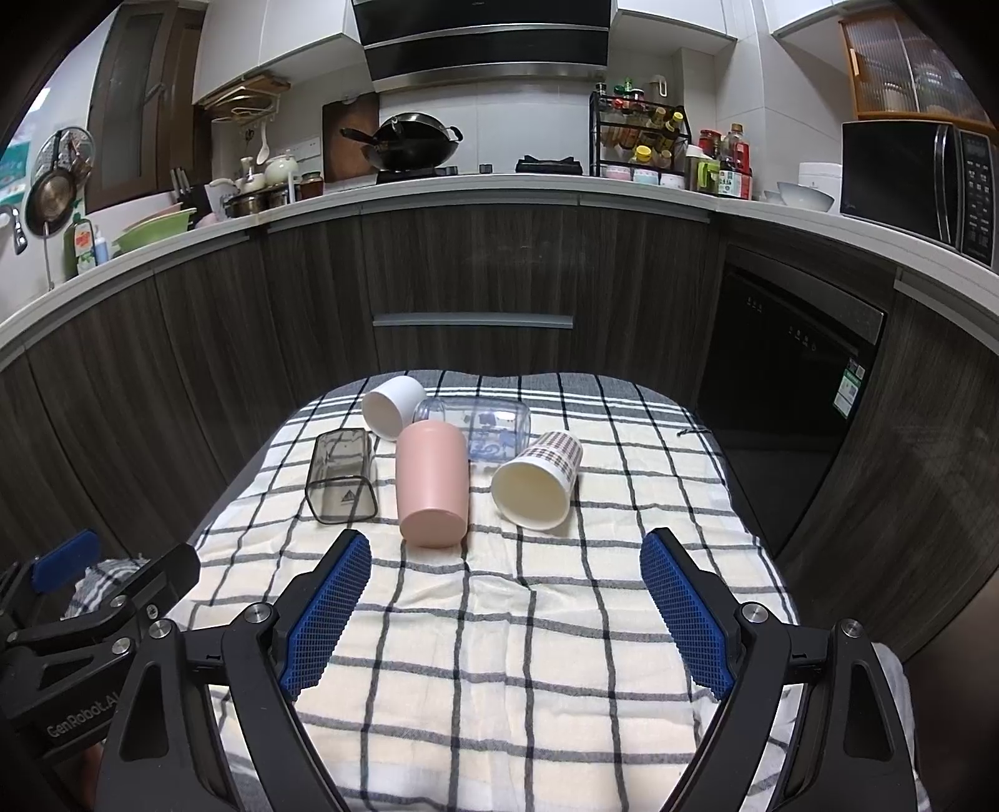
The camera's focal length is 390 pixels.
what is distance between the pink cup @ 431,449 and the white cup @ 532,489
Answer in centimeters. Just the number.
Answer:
9.8
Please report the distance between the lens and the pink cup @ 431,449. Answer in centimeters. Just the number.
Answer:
34.8
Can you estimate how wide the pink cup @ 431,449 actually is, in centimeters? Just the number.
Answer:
6.6
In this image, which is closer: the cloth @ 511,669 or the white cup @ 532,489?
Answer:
cloth
